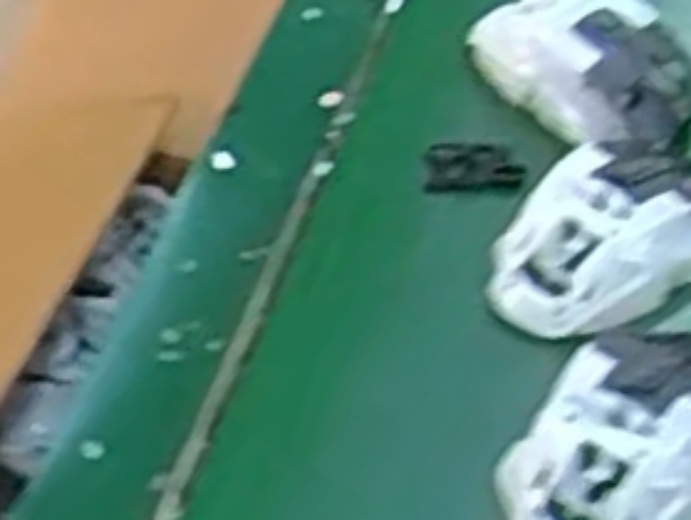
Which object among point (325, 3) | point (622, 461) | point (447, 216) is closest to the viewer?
point (622, 461)

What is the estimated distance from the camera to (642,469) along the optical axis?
553 mm

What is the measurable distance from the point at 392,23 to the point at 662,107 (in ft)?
0.49

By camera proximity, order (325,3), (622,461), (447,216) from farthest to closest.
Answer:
(325,3) → (447,216) → (622,461)

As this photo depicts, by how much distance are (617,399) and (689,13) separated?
28.4 cm

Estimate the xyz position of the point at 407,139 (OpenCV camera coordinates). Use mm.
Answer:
(27, -52, 713)

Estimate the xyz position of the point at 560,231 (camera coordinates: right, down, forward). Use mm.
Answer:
(83, -11, 635)

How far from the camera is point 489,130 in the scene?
0.71m

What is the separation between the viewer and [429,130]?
28.18 inches

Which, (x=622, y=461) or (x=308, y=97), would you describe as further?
(x=308, y=97)

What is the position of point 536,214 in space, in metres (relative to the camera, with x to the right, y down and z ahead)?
(0.074, -0.018, 0.639)

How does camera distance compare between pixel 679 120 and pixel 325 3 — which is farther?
pixel 325 3

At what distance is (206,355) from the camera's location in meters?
0.62

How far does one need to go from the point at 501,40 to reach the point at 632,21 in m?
0.06

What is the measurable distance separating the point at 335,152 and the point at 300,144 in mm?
15

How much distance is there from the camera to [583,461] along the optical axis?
1.827 feet

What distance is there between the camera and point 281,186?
2.275ft

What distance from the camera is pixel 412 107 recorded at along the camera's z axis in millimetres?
733

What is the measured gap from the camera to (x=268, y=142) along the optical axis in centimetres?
71.6

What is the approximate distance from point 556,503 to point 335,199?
0.20 metres

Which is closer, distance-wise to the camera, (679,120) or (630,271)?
(630,271)

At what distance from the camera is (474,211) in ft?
2.22

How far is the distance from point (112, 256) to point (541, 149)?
0.54 metres
